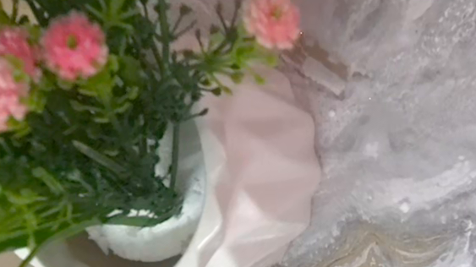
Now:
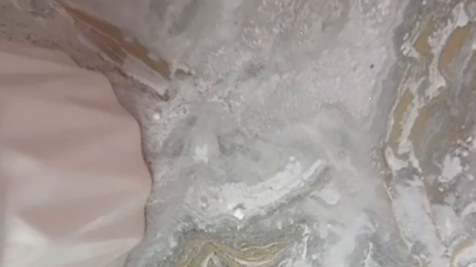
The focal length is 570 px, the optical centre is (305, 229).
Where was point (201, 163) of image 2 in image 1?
[371, 159]
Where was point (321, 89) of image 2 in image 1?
out of view
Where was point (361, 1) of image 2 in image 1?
out of view
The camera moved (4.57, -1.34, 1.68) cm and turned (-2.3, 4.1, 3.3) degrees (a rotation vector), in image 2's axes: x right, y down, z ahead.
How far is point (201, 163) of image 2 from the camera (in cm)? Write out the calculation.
Match in image 1: (371, 159)
Lens distortion: small
Corrected for the turn = (371, 159) rotated by (2.3, -4.1, -3.3) degrees = (325, 134)
Parallax in x = 325 − 201 = 124 px
Pixels from centre = 325 − 305 = 20 px
Depth = (focal length × move right − pixels from centre × move ahead) ÷ parallax = (570 × 4.57 − 20 × 1.68) ÷ 124 = (2604.9 − 33.6) ÷ 124 = 2571.3 ÷ 124 = 20.7 cm
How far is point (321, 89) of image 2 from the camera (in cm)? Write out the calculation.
Match in image 1: out of view, so can't triangulate
Estimated depth ≈ 19.0 cm
